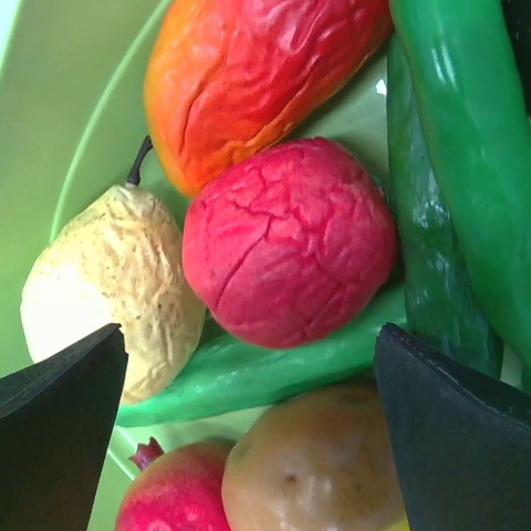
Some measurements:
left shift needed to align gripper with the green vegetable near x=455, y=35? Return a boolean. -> False
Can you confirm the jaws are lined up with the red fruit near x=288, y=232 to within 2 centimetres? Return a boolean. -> False
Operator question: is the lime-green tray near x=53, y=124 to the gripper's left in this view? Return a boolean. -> True
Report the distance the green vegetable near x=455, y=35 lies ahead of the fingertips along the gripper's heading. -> 1.6 centimetres.
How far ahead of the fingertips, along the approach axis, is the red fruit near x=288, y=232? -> 1.0 centimetres.
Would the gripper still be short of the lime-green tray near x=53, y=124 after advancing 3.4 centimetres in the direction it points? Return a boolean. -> True
